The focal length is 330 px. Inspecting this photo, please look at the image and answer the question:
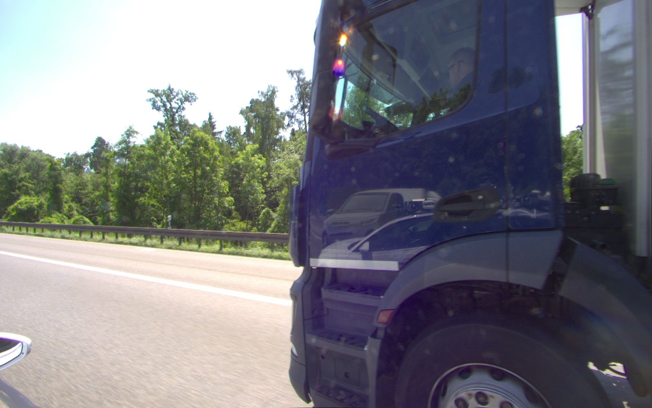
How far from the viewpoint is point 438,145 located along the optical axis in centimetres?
171

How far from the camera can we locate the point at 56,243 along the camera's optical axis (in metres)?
16.0

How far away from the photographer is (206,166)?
29.6m

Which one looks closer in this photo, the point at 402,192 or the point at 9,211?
the point at 402,192

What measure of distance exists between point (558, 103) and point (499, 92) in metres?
0.25

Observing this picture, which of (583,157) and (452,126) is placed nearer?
(583,157)

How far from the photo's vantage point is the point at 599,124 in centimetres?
145

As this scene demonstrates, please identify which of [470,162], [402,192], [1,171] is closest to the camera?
[470,162]

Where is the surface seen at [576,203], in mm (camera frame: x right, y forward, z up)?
(1065, 1422, 29)

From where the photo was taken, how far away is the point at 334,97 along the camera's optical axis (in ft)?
5.53

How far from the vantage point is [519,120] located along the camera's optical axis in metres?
1.55

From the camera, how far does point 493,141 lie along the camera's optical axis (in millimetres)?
1588

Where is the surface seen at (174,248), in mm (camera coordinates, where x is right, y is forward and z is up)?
(-6352, 13971, -1533)

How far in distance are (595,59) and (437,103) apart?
0.67 m

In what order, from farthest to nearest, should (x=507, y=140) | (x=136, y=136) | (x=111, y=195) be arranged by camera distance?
(x=111, y=195), (x=136, y=136), (x=507, y=140)

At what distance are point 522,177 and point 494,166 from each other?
13cm

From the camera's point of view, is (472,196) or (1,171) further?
(1,171)

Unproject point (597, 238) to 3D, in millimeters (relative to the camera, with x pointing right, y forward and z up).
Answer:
(1130, 1389, -112)

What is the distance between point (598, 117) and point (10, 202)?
71093 millimetres

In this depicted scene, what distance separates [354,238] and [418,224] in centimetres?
41

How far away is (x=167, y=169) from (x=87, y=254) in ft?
70.5

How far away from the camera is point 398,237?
5.98 ft

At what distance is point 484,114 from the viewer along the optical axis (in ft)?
5.86
